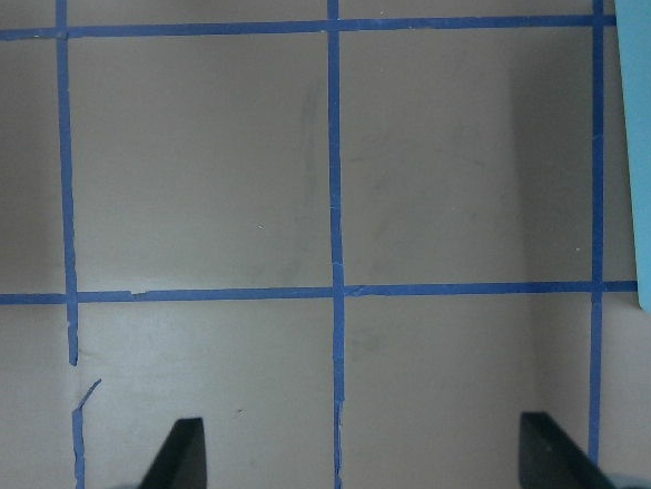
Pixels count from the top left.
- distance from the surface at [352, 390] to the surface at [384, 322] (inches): 3
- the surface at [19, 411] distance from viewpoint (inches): 19
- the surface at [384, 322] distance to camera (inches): 19
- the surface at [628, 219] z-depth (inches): 19
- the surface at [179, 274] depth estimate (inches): 19
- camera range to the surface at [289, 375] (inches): 19
